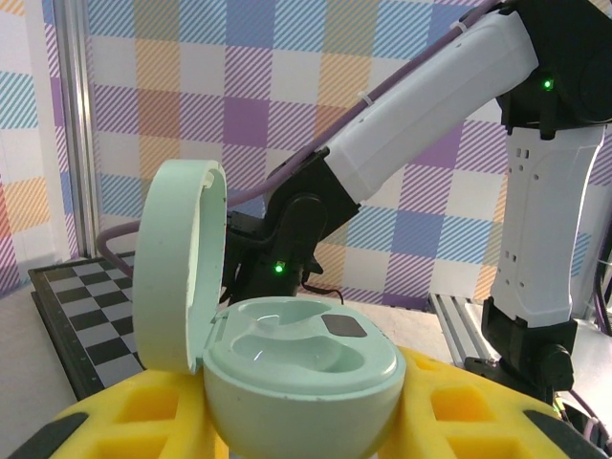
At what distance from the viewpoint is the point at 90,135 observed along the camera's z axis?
0.756m

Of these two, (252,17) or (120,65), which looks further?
(120,65)

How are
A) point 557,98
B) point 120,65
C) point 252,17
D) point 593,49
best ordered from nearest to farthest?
1. point 593,49
2. point 557,98
3. point 252,17
4. point 120,65

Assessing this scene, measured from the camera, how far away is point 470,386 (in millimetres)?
68

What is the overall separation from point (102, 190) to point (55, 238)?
133mm

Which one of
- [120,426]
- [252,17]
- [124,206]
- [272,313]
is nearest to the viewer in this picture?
[120,426]

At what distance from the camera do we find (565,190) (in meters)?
0.329

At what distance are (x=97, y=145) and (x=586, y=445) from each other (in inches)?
34.57

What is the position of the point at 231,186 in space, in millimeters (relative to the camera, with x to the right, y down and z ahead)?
(-138, -88, 757)

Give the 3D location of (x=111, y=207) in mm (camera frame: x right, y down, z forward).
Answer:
(-410, -49, 809)

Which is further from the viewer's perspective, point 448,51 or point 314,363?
point 448,51

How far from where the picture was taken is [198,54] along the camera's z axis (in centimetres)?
69.0

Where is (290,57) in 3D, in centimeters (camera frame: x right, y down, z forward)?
(-1.9, -31.0, 67.0)

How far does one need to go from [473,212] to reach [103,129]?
74.8cm

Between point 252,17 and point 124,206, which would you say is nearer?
point 252,17

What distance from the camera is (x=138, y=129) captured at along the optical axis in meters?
0.749

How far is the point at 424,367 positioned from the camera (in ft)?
0.250

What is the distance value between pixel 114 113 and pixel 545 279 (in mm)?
775

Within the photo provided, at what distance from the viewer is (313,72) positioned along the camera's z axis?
2.204 feet

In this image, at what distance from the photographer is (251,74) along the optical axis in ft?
2.257

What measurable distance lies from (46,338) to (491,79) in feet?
1.983

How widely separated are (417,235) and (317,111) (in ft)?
0.993

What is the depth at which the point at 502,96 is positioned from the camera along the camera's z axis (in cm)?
34.8
